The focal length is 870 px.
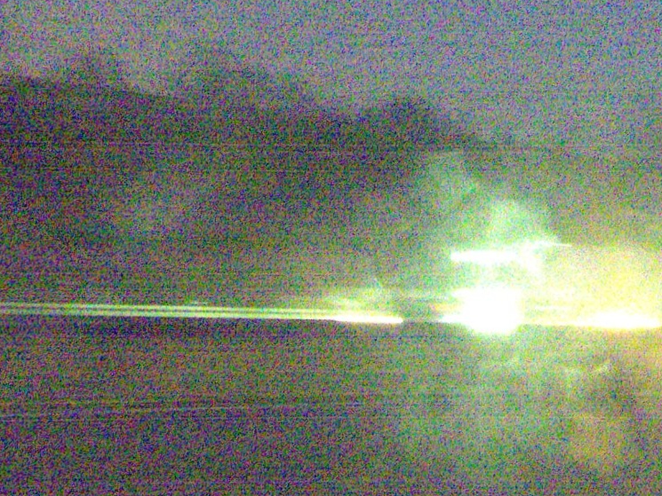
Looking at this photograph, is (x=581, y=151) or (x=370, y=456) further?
(x=581, y=151)

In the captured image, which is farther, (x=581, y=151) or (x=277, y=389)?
(x=581, y=151)

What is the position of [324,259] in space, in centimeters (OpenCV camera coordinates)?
(-23, 56, 4430)

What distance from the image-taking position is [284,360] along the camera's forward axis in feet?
47.0

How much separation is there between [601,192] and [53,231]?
3078cm

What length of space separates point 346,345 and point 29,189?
29208 millimetres

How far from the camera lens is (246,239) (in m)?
44.3

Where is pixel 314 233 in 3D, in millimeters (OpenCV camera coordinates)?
(-763, -684, 44491)

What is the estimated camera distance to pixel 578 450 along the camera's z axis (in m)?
8.52

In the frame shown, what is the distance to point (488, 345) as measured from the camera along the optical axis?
15.9m

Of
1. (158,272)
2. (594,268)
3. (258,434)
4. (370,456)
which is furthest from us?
(158,272)

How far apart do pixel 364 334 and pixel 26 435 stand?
6624 mm

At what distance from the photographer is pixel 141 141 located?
4619 centimetres

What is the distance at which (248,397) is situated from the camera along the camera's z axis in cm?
1314

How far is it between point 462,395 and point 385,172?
3646 centimetres

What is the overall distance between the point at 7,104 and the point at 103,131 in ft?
23.2

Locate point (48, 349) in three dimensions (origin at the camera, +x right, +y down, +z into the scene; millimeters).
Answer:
(-3964, 1405, 13072)

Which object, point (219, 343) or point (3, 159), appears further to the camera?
point (3, 159)

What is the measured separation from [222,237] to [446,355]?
29.3 meters

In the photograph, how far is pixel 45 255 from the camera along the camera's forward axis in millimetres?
39050

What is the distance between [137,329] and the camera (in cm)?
1355

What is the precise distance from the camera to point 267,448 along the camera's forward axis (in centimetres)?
866

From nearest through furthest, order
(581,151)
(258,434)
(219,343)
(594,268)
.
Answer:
(258,434), (219,343), (594,268), (581,151)
